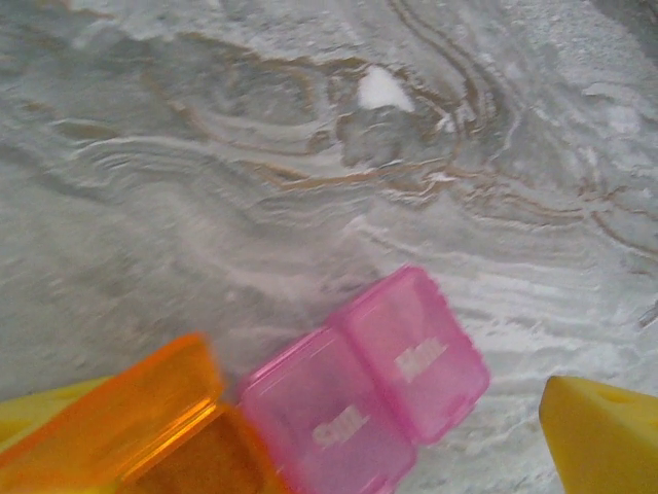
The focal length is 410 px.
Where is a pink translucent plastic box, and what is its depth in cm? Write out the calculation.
Position in the image: (370, 382)
Edge pixels: (279, 465), (460, 328)
Size in pixels = √((460 - 279)² + (465 - 328)²) = 227 px
True size ≈ 5.6 cm
Distance = focal length · true size / size in pixels = 410 · 5.6 / 227 = 10.1 cm
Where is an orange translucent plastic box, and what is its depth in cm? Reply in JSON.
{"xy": [124, 433], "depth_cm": 8.2}
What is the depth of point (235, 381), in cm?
10.5
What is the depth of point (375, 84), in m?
0.144
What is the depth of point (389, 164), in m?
0.138
